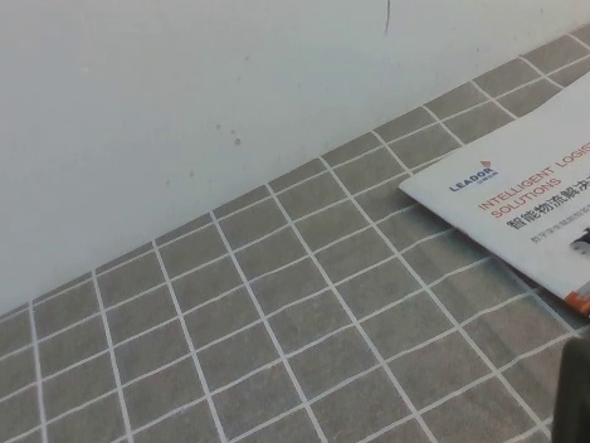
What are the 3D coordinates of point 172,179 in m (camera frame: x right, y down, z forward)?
(-0.094, -0.032, 0.585)

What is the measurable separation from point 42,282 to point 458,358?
32.7cm

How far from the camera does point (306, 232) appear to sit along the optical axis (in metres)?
0.559

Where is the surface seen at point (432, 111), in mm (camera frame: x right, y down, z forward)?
(116, -94, 640)

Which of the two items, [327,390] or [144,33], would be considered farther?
[144,33]

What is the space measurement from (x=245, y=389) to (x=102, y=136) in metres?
0.209

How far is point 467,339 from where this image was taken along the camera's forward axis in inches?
17.11

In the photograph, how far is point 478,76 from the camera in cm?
65.7

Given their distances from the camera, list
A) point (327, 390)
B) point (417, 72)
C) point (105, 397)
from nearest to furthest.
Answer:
point (327, 390)
point (105, 397)
point (417, 72)

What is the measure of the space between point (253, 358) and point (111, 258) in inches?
7.18

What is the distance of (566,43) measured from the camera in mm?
662

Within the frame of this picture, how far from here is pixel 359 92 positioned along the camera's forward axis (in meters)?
0.614

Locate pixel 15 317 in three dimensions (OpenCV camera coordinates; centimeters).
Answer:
(-20.8, 7.2, 58.1)

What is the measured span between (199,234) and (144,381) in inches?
5.66

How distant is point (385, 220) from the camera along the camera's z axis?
21.34 inches

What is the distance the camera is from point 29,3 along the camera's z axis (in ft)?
1.533

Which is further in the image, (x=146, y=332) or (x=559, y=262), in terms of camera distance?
(x=146, y=332)

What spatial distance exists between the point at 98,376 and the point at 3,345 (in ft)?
0.328

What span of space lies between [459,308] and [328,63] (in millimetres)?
230

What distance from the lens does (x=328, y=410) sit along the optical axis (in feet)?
1.390

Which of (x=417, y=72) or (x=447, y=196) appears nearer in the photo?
(x=447, y=196)

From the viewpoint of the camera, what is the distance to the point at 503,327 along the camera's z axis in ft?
1.419

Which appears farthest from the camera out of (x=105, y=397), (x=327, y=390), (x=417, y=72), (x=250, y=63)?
(x=417, y=72)
